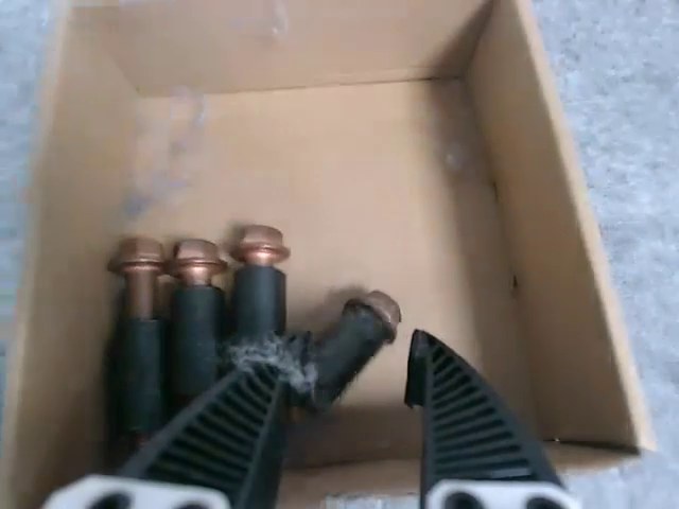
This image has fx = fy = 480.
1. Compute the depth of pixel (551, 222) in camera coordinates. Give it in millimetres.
158 mm.
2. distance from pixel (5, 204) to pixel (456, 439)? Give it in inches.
7.7 in.
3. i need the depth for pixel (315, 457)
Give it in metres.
0.161 m.
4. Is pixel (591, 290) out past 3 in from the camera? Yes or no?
Yes.
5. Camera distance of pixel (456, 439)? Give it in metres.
0.089 m.
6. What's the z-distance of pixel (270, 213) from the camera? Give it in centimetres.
19.4 cm.
